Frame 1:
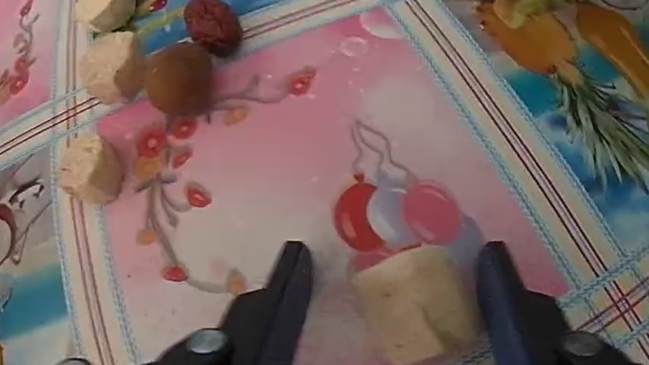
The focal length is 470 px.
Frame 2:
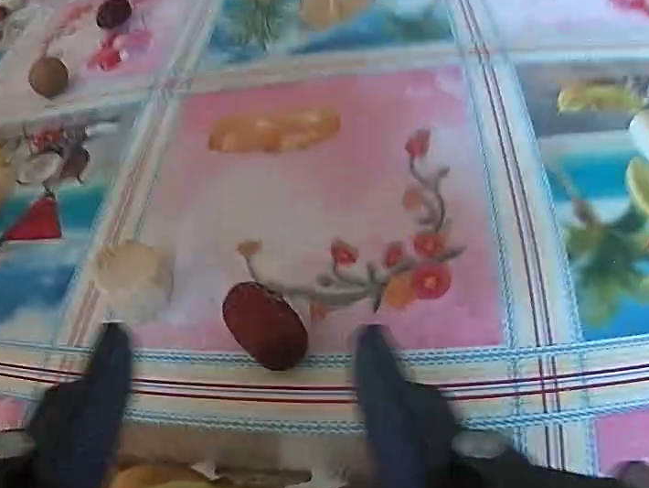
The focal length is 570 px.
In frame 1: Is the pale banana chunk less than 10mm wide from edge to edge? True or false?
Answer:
false
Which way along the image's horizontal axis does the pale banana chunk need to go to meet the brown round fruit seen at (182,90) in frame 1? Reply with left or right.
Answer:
left
